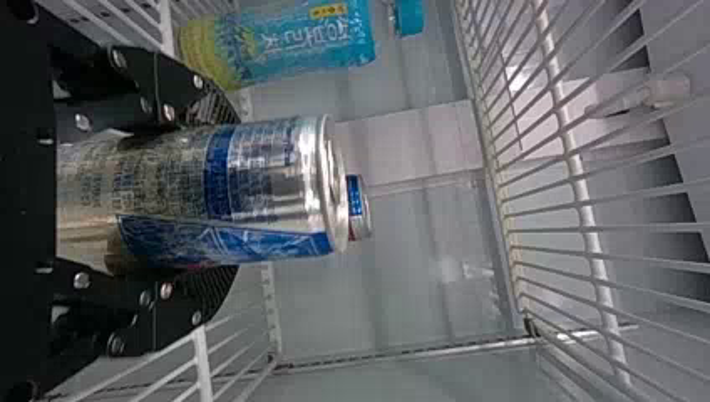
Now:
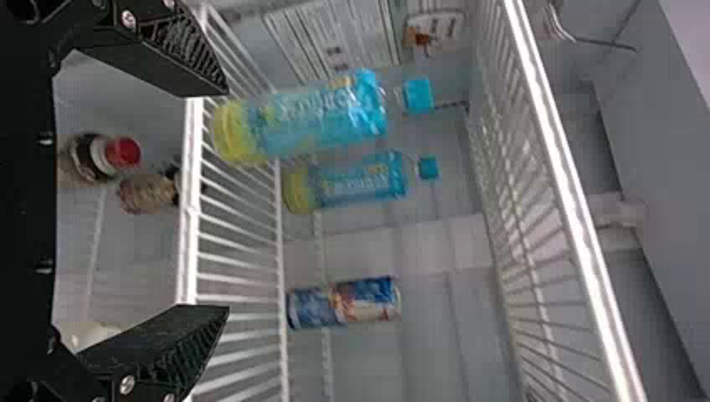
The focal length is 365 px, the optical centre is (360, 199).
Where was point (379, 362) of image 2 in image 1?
[339, 295]
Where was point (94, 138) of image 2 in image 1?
out of view
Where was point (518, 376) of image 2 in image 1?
[511, 299]
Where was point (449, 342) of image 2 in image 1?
[427, 265]
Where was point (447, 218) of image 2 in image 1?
[424, 108]
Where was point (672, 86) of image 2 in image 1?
out of view
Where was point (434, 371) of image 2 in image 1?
[409, 300]
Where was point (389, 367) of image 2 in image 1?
[352, 300]
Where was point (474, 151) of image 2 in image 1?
[460, 15]
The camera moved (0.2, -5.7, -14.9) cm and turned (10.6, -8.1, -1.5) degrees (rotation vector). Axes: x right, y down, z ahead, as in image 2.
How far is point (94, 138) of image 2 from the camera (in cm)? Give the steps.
Same point in image 1: out of view, so can't triangulate
Depth by eye ≈ 42.6 cm
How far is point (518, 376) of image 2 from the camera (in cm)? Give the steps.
Same point in image 1: (511, 299)
Lens distortion: small
With the camera's turn undone = (511, 299) rotated by (-10.6, 8.1, 1.5) degrees = (587, 393)
Parallax in x = 587 − 518 = 69 px
Pixels from centre = 587 − 360 = 227 px
Depth = (focal length × move right − pixels from centre × move ahead) / parallax = (365 × 0.2 − 227 × (-14.9)) / 69 = (73 − (-3382.3)) / 69 = 3455.3 / 69 = 50.1 cm
